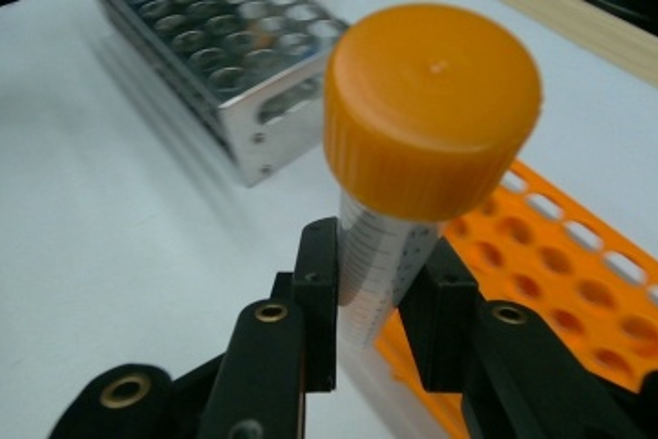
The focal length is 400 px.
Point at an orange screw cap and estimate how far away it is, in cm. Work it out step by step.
Position in the image: (434, 92)
Opposite edges: (327, 109), (537, 115)
Size in the image = sqrt((537 - 327)^2 + (115 - 109)^2) = 210 px
Actual size: about 2.3 cm
Depth = focal length * actual size / size in the image = 400 * 2.3 / 210 = 4.4 cm
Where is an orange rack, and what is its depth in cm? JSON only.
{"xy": [549, 260], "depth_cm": 18.9}
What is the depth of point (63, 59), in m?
0.357
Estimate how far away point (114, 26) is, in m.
0.369
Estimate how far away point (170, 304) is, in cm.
23.6
